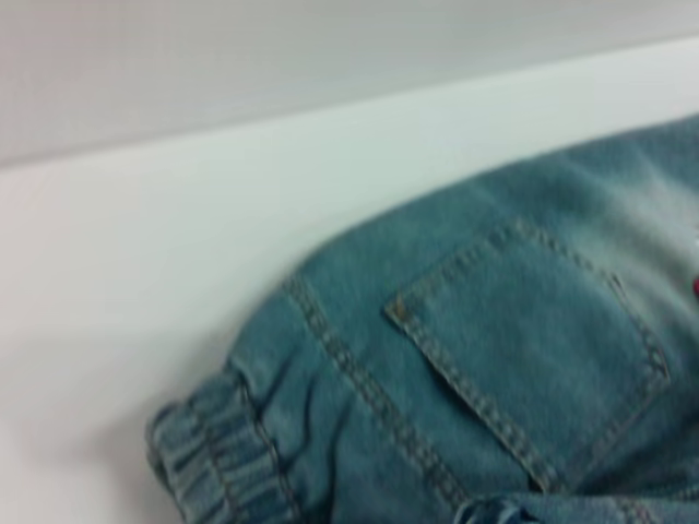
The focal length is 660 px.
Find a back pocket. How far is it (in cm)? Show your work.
Pixel: (532, 332)
Endpoints: (461, 251), (623, 431)
Size in pixels = √((623 − 461)² + (431 − 251)²) = 242 px
Actual size ≈ 11.9 cm
Distance from the camera = focal length × actual size / size in pixels = 660 × 11.9 / 242 = 32.5 cm
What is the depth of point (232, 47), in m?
0.32
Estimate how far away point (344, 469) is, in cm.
27.9
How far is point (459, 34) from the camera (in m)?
0.40
